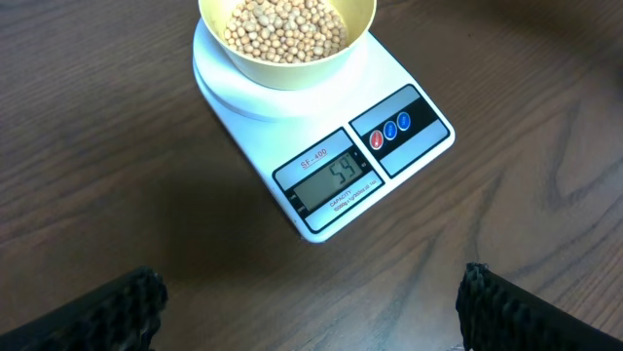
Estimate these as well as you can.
With the gripper as reference, the display seen at (329, 180) sits to the right.
Measured along the approach axis, the fingertips are short of the display seen at (329, 180) by six inches.
